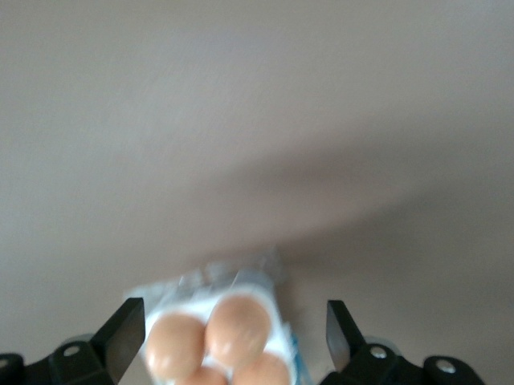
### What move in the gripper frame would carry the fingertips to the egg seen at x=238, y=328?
left 2 millimeters, down 24 millimeters, forward 21 millimeters

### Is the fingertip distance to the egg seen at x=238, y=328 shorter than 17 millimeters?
nope

